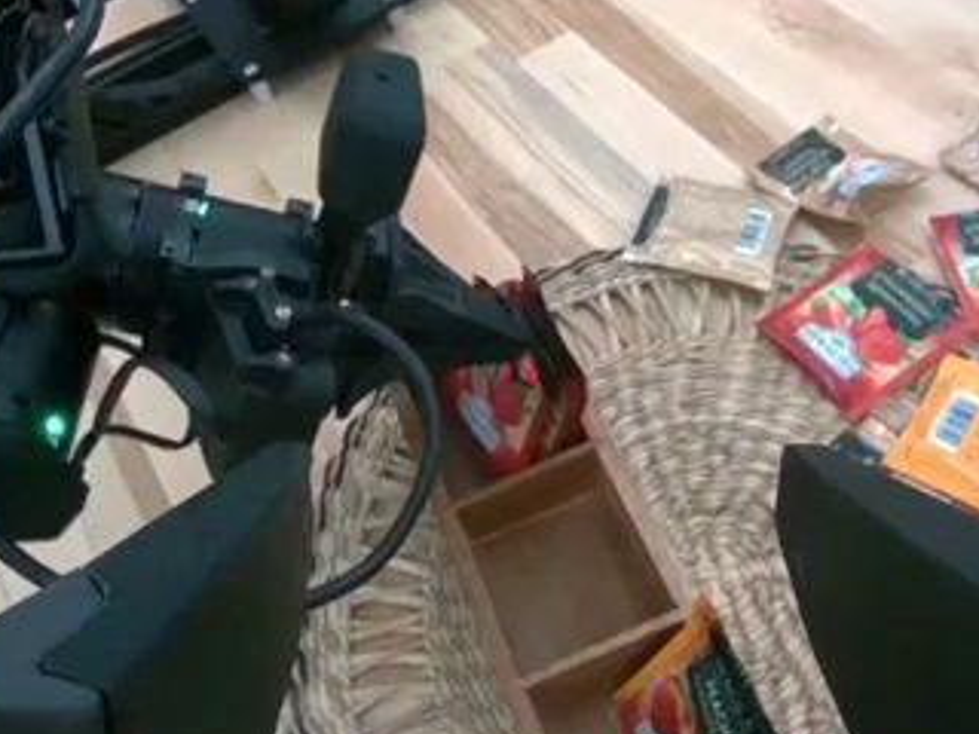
Question: Distance between end-effector fingertips and the orange sachet seen at (692, 729), in cm? Tell me briefly.
Answer: 26.6 cm.

